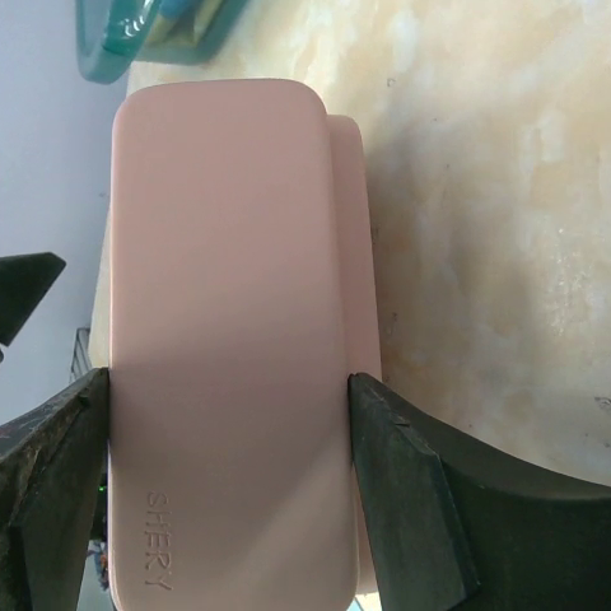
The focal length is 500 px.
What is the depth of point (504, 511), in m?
0.057
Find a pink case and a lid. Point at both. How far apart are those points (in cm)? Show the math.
Pink case: at (243, 318), depth: about 13.7 cm
Lid: at (113, 28), depth: about 28.2 cm
Difference across the image: about 18.0 cm
Depth difference = 28.2 - 13.7 = 14.5 cm
Total distance = sqrt(difference across the image^2 + depth difference^2) = sqrt(18.0^2 + 14.5^2) = 23.1 cm
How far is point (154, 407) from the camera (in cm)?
13.7
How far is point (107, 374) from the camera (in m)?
0.136
